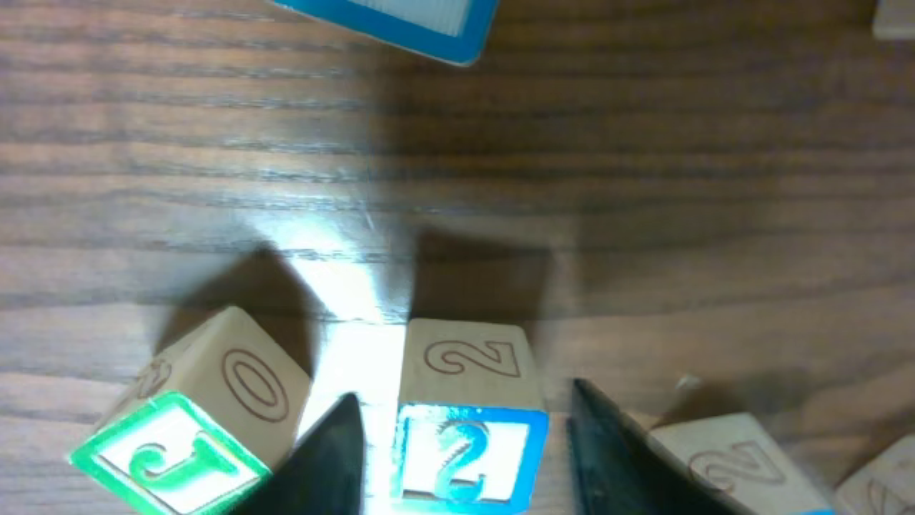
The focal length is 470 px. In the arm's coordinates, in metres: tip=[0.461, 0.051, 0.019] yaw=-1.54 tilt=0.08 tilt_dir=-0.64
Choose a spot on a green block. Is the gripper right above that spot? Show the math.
Green block: pixel (163, 457)
Where the gripper would land: (452, 425)
Gap right in the picture ≈ -0.056 m
Gap up in the picture ≈ -0.002 m
Picture right, in the arm's axes = (cos(yaw), sin(yaw)) = (cos(-1.54), sin(-1.54)) = (0.031, -1.000)
Picture up, in the arm's axes = (-sin(yaw), cos(yaw)) = (1.000, 0.031)
Move = gap right × picture right + gap up × picture up = -0.056 × (0.031, -1.000) + (-0.002) × (1.000, 0.031) = (-0.004, 0.056) m
New position = tip + move = (0.461, 0.051) + (-0.004, 0.056) = (0.457, 0.107) m
Length of the move = √((-0.004)² + 0.056²) = 0.056 m
Lined up (within 0.02 m)? 0.056 ≥ 0.02, so no
